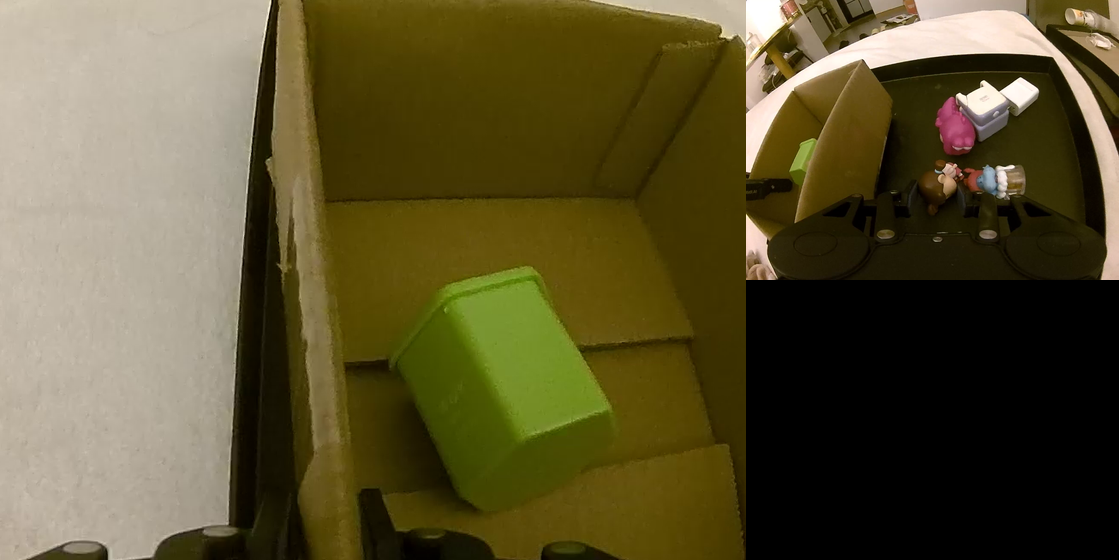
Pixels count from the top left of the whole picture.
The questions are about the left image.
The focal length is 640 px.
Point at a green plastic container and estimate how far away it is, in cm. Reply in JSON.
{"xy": [505, 397], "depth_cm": 15.7}
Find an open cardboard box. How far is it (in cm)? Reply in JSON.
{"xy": [308, 293], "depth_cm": 11.9}
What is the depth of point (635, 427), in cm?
20.6
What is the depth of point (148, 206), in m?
0.251
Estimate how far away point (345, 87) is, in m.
0.192
